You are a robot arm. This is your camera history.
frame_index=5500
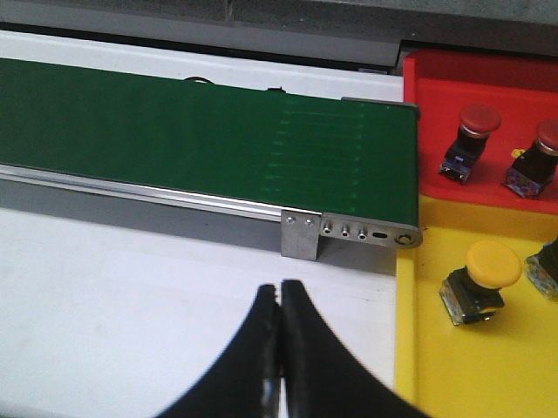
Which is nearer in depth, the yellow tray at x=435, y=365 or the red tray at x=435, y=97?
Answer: The yellow tray.
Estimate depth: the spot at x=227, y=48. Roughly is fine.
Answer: ~62cm.
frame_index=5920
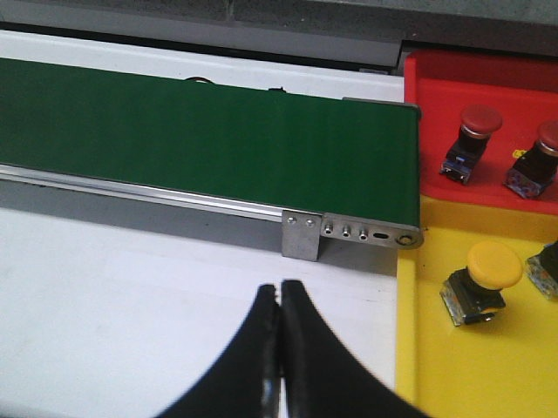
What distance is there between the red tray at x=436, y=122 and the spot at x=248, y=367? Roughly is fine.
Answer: ~50cm.
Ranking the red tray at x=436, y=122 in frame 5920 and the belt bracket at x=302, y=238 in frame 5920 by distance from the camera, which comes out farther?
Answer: The red tray.
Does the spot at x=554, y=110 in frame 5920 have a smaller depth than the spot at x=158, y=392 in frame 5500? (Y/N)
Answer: N.
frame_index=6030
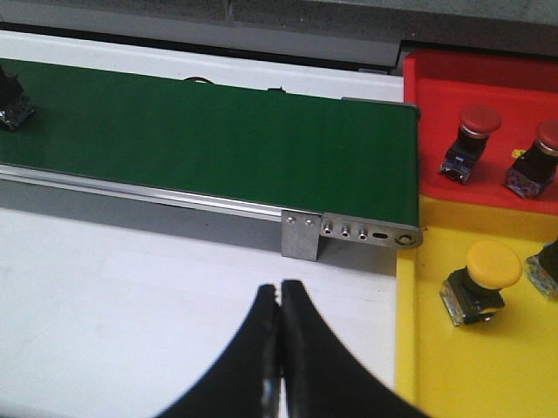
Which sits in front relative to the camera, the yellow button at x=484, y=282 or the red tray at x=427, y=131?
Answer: The yellow button.
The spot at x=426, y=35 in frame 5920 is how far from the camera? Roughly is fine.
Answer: ~52cm.
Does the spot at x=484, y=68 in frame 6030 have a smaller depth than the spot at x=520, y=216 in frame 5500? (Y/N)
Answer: N.
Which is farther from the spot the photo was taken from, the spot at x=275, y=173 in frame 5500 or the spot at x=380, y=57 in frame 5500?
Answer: The spot at x=380, y=57 in frame 5500.
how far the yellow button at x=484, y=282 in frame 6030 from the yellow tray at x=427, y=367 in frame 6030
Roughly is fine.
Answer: ~8cm.
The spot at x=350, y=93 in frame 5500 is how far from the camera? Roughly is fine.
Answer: ~56cm.
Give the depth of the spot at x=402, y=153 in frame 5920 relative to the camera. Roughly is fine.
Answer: ~39cm.
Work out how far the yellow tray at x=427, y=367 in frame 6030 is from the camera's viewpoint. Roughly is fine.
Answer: ~33cm.
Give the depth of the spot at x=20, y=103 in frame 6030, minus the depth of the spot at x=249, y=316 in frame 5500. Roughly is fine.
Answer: 32cm.
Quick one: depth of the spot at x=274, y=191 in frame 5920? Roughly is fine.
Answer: ~36cm.
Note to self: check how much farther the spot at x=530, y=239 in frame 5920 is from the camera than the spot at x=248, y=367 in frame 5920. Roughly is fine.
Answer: ~33cm.
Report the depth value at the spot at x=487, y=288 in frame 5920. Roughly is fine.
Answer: ~31cm.
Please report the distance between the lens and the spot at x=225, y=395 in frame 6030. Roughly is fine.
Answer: ~7cm.
